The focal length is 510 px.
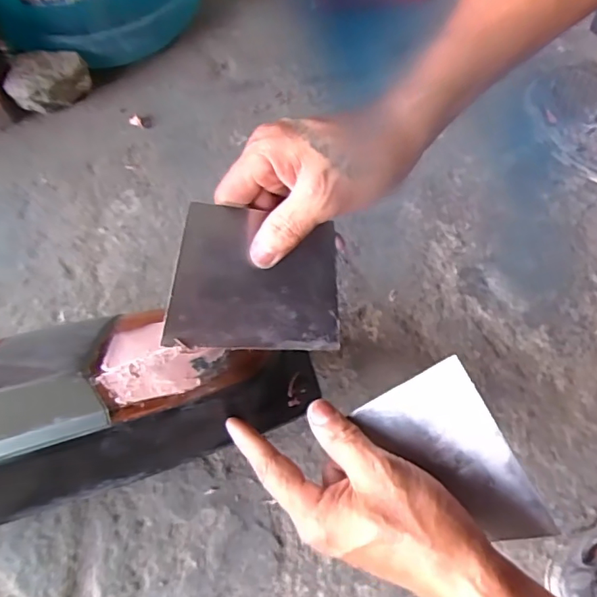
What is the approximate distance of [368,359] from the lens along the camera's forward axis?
47.3cm

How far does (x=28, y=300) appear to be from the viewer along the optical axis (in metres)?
0.503

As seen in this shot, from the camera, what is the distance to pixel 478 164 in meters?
0.582

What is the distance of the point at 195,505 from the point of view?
1.385 feet

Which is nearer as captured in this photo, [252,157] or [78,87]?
[252,157]

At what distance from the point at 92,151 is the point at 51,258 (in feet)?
0.448

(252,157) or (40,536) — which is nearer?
(252,157)

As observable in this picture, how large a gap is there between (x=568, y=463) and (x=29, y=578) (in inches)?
17.57

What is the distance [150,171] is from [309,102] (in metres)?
0.204

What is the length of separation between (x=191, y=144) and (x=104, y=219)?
13.1 centimetres

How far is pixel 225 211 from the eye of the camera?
32.4 centimetres

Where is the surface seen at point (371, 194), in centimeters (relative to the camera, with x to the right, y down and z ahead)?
(4.3, -6.2, 30.5)

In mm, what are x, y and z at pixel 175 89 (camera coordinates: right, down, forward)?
(-148, -252, 622)

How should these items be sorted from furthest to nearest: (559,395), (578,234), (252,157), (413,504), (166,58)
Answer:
1. (166,58)
2. (578,234)
3. (559,395)
4. (252,157)
5. (413,504)

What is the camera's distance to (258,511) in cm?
42.1

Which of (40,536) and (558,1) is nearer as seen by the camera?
(558,1)

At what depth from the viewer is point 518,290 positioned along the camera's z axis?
51.1cm

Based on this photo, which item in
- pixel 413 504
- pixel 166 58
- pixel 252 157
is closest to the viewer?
pixel 413 504

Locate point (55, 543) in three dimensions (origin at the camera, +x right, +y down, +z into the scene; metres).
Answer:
(-0.193, 0.195, 0.410)

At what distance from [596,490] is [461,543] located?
0.756 ft

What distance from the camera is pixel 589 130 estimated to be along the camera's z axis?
1.754ft

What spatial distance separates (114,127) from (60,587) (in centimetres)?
46.6

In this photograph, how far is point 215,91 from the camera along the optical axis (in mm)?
620
